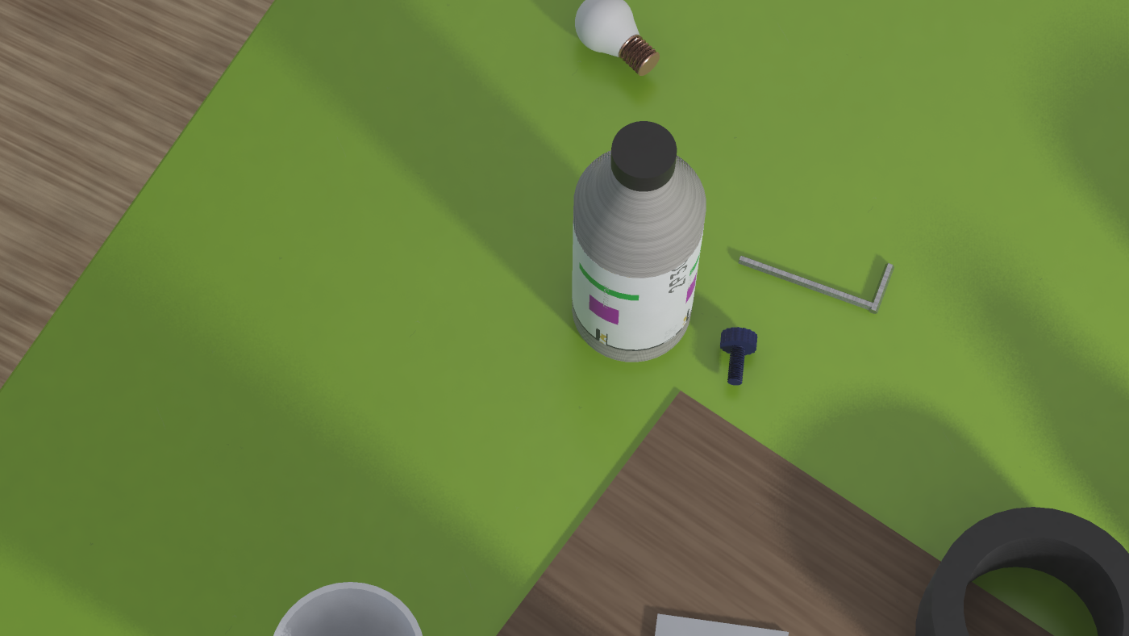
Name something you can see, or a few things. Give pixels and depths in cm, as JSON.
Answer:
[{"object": "hex key", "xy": [825, 289], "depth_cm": 108.6}, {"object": "bulb", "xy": [614, 33], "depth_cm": 112.5}]

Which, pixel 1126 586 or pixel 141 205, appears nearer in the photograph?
pixel 1126 586

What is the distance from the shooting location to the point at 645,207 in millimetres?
945

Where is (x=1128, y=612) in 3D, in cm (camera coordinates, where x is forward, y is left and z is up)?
(96.6, -26.8, -14.0)

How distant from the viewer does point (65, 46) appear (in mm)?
2243

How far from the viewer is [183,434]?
1055mm

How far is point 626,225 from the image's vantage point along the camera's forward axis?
3.123 feet

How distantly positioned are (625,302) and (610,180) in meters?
0.081

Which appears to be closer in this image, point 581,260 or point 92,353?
point 581,260

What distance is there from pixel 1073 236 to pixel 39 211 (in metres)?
1.347

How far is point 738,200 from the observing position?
3.650 ft

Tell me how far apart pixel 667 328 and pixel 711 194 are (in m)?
0.105

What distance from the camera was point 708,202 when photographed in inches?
43.79

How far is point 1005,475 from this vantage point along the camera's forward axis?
1047 millimetres

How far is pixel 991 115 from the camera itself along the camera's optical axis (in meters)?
1.135

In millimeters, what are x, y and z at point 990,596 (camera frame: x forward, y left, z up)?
(1018, -214, -140)

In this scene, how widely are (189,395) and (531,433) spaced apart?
181mm

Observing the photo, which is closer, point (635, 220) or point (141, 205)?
point (635, 220)
